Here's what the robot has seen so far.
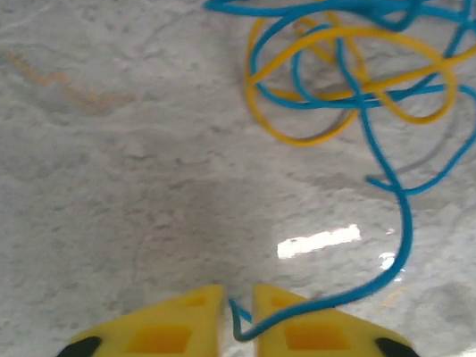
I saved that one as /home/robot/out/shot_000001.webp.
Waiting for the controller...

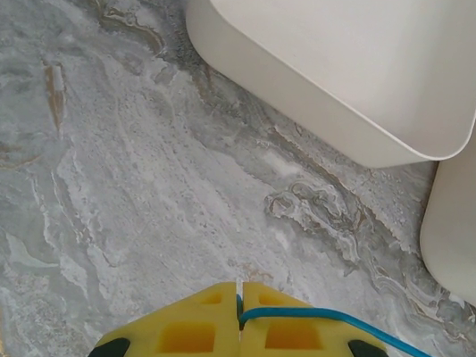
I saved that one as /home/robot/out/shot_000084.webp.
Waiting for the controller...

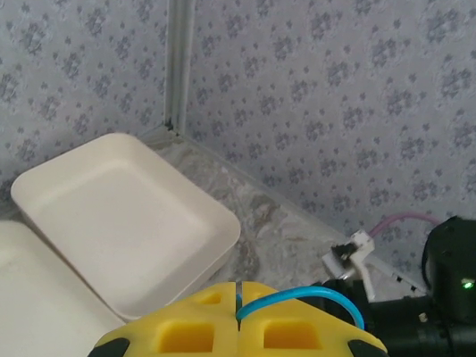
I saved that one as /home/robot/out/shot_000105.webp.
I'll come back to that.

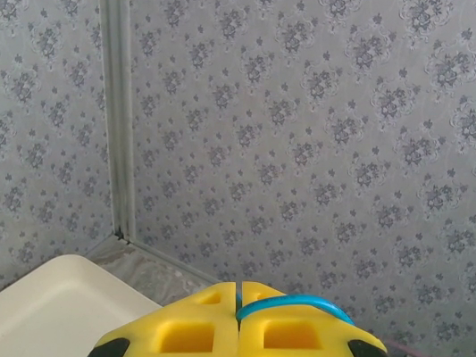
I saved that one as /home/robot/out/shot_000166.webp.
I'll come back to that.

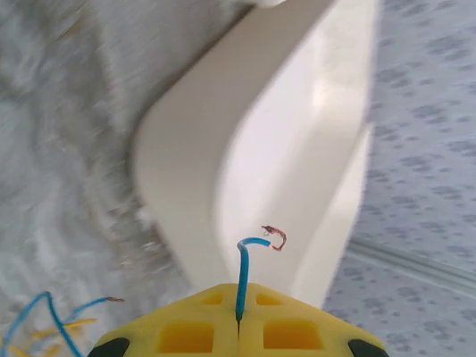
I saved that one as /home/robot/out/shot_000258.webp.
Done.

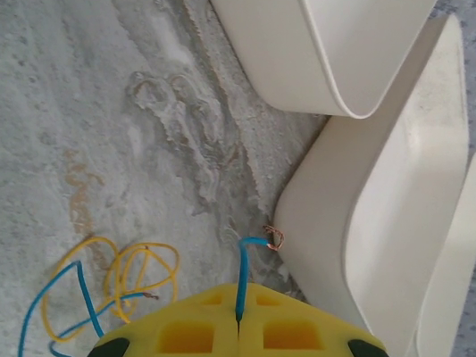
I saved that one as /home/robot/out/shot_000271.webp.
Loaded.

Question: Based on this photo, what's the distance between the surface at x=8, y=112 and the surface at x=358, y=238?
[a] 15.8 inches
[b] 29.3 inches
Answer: a

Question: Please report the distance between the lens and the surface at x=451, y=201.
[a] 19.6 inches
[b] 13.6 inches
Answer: a

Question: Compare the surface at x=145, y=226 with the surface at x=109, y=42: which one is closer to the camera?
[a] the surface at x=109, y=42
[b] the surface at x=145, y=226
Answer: a

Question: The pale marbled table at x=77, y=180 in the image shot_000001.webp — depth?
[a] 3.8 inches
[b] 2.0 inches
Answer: a

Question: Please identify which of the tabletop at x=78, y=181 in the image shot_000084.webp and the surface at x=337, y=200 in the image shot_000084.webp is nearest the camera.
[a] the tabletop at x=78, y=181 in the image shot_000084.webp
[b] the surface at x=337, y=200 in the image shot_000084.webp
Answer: a

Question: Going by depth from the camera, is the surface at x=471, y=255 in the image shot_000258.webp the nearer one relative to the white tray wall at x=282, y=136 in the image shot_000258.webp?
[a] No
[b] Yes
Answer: a

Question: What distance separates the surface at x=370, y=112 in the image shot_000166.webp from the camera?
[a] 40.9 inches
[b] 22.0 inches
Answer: b

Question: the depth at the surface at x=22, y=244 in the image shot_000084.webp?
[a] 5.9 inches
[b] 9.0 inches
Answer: b

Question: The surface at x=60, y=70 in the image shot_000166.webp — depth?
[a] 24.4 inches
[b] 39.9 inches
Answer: a

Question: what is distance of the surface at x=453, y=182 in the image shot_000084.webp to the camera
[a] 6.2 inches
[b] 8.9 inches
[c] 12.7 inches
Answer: c

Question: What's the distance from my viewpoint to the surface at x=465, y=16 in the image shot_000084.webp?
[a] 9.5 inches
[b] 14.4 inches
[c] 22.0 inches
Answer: b

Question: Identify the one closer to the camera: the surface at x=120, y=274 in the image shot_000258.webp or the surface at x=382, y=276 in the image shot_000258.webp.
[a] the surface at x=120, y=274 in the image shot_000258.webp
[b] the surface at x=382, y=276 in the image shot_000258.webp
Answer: a

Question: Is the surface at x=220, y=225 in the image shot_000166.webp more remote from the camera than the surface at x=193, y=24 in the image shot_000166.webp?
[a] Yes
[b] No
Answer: a

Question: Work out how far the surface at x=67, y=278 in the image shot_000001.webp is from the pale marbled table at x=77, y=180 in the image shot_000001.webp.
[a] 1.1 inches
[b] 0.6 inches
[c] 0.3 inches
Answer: a

